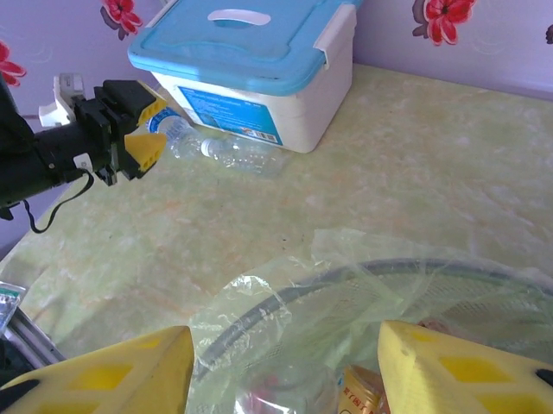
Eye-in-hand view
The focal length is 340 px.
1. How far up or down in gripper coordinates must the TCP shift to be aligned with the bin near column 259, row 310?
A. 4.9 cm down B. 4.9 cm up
A.
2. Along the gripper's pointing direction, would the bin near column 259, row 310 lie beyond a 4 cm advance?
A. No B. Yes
B.
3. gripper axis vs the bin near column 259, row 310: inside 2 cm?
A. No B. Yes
A.
